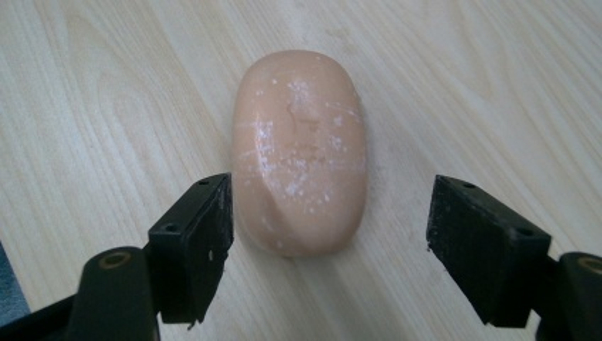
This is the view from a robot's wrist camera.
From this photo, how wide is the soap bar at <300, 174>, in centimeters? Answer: 5.6 centimeters
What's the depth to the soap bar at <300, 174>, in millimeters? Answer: 122 millimeters
